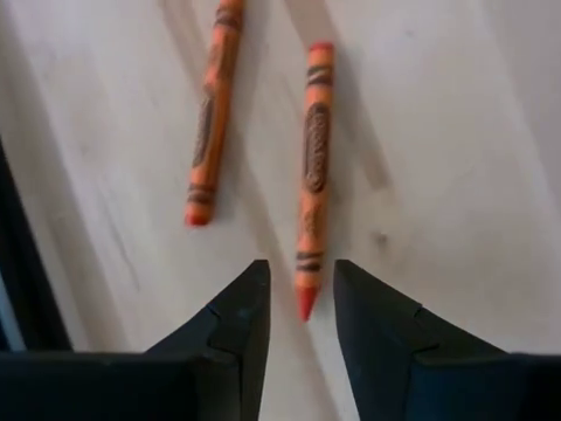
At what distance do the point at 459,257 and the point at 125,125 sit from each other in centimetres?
12.9

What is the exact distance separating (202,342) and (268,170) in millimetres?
82

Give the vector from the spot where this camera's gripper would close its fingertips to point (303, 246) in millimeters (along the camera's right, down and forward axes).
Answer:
(0, -8, 16)

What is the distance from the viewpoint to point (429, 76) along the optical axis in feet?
0.403

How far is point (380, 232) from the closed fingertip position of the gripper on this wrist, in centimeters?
3.5

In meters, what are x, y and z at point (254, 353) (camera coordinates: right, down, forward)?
(-0.005, 0.026, 0.068)

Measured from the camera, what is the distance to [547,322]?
12.1 centimetres

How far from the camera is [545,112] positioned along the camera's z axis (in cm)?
11.8

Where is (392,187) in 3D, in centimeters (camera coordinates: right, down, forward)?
(3.7, -0.8, 12.7)

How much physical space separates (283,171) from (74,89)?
0.090 m

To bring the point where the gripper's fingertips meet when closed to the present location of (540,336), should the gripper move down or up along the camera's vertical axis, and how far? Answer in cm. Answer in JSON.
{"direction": "down", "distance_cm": 2.0}

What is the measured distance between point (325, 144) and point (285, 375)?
0.276 ft

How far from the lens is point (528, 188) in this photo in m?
0.120

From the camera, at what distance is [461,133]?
0.401 ft

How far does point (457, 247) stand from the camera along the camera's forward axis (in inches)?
4.90

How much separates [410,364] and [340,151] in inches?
3.22

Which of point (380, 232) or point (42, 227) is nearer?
point (380, 232)

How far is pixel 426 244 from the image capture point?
0.126 metres

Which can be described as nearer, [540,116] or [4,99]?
[540,116]

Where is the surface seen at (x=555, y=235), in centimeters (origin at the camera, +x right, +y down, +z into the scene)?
(8.6, 0.8, 11.9)

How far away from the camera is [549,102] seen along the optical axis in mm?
117

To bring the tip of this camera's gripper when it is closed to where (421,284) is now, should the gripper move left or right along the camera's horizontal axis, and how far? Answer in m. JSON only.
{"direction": "right", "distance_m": 0.040}

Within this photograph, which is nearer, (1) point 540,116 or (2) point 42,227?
(1) point 540,116

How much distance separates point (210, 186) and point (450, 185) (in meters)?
0.080

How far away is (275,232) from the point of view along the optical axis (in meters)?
0.135
